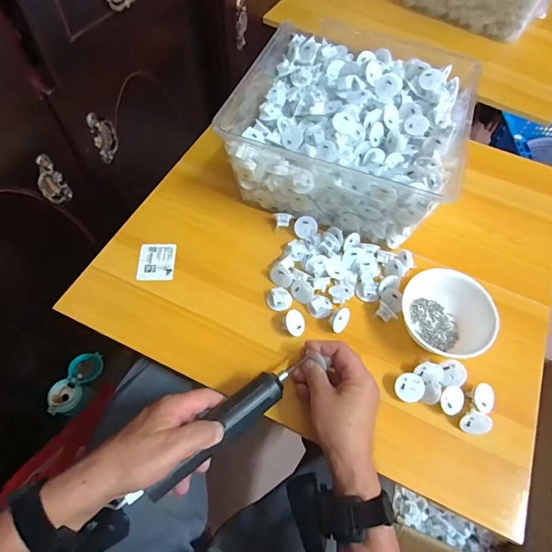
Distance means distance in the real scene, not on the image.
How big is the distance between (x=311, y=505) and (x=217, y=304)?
0.851 ft

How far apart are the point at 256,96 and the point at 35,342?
560 millimetres

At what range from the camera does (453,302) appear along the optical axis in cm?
50.4

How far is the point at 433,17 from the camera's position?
0.789m

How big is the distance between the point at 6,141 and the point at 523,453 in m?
0.715

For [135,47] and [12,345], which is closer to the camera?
[135,47]

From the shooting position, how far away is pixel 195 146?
2.075 ft

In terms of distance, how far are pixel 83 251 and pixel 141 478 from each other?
1.532ft

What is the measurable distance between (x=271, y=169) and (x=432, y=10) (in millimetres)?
572

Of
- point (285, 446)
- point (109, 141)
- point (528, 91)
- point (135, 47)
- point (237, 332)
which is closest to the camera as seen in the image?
point (237, 332)

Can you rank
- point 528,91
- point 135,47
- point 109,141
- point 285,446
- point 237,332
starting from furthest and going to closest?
point 285,446
point 528,91
point 109,141
point 135,47
point 237,332

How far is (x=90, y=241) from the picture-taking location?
2.208 feet

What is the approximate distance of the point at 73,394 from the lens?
28.57 inches

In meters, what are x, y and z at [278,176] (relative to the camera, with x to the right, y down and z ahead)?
(0.004, -0.136, 0.520)

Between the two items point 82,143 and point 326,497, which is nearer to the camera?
point 326,497

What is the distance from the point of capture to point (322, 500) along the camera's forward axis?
37.4cm

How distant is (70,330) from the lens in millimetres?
726

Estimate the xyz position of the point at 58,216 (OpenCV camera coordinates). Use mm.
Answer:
(-344, -94, 606)

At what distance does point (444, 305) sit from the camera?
512 millimetres

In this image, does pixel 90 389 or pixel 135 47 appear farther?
pixel 90 389

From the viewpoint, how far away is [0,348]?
63.2 cm

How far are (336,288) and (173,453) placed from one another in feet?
0.926

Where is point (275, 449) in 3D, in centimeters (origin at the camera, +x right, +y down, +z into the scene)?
(-0.1, 39.1, 86.7)
